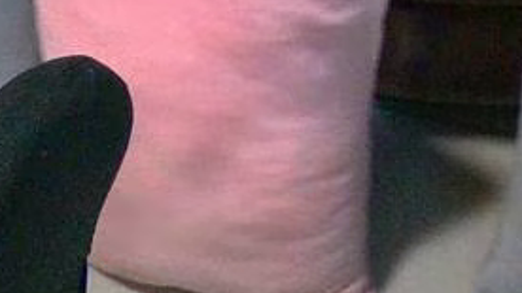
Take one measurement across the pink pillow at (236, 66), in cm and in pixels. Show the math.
Actual size ≈ 22.4 cm
Edges: (45, 48), (372, 79)
Size in pixels = √((372 - 45)² + (79 - 48)²) = 328 px
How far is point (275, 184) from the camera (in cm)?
51.6
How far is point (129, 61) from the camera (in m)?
0.49
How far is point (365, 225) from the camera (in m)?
0.58
